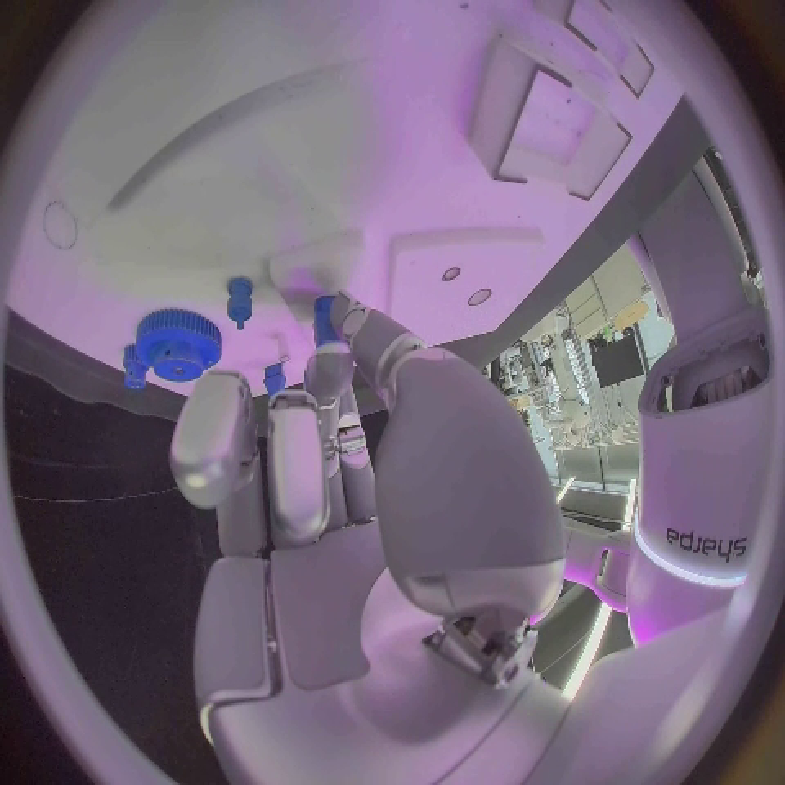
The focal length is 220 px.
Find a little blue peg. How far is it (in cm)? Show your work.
Position in the image: (241, 296)
Edges: (240, 277), (240, 329)
Size in the image = 329 - 277 = 52 px
Physical size: about 2.4 cm
Depth = focal length * physical size / size in the image = 220 * 2.4 / 52 = 10.2 cm
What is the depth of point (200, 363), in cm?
11.6
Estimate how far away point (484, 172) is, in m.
0.078
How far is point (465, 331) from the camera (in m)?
0.247
